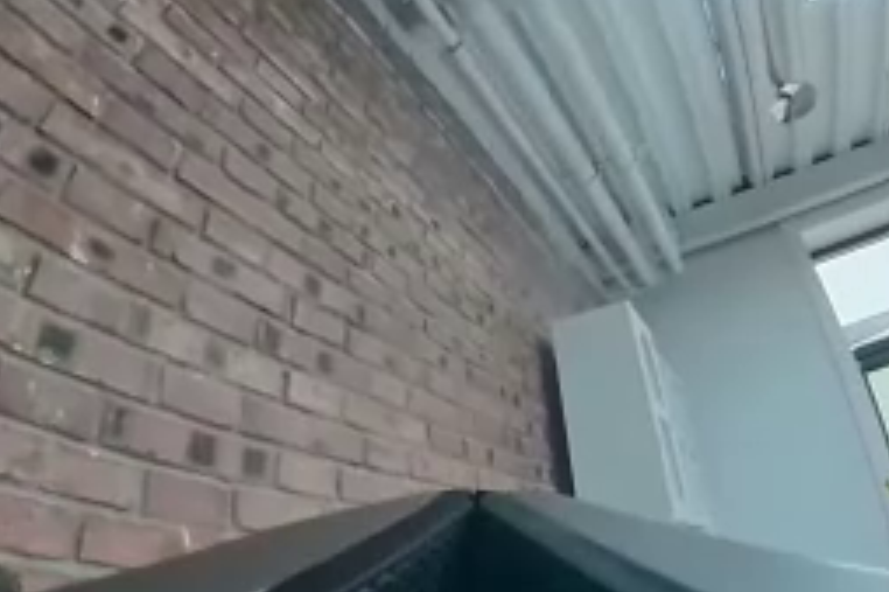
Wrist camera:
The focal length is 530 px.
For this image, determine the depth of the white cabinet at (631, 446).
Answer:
Approximately 54.4 inches
